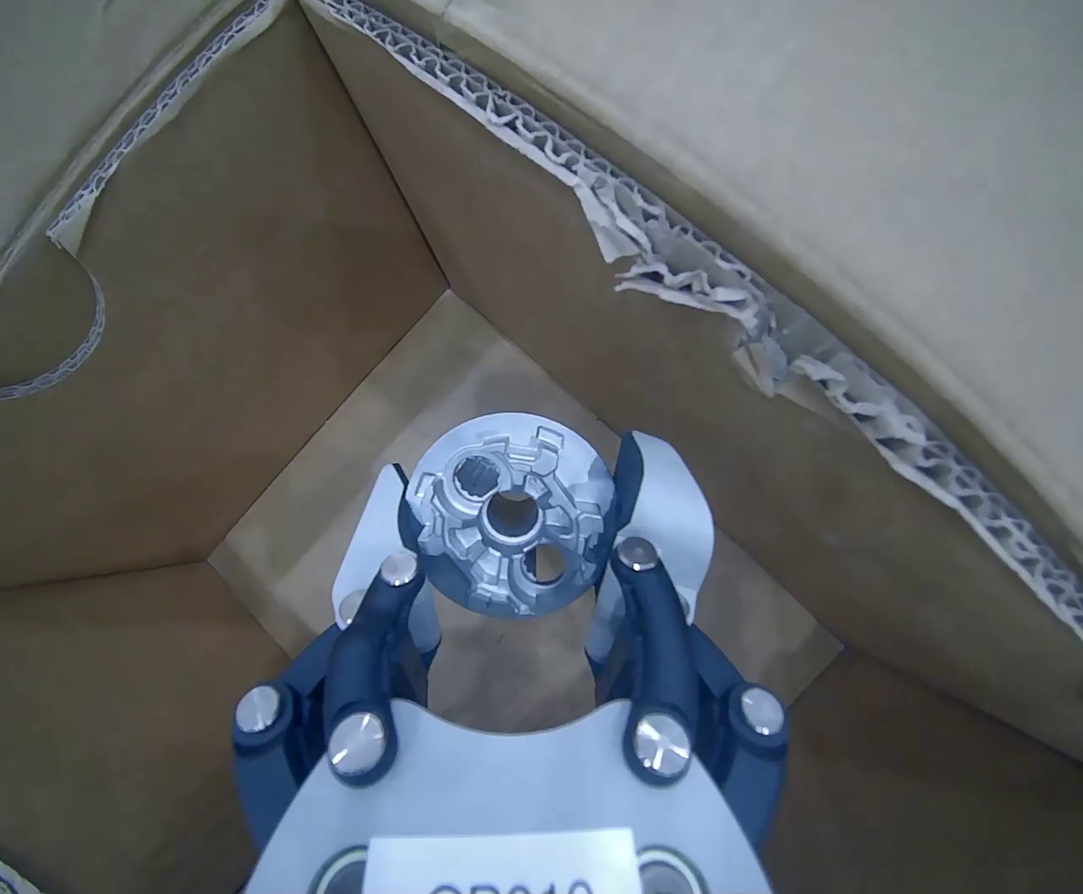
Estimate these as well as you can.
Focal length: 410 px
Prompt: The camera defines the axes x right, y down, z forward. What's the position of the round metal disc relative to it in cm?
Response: (-0.6, 2.5, 10.2)

